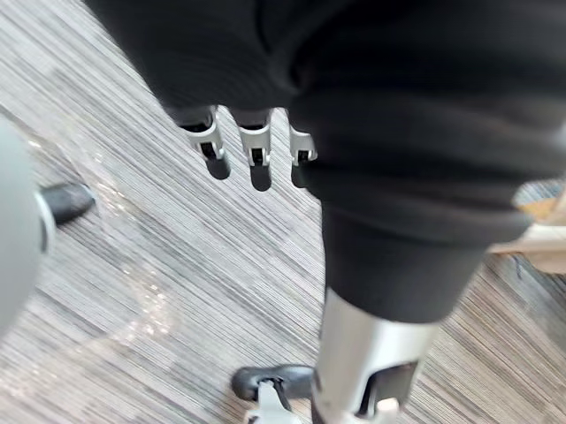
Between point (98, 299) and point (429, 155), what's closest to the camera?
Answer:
Point (429, 155).
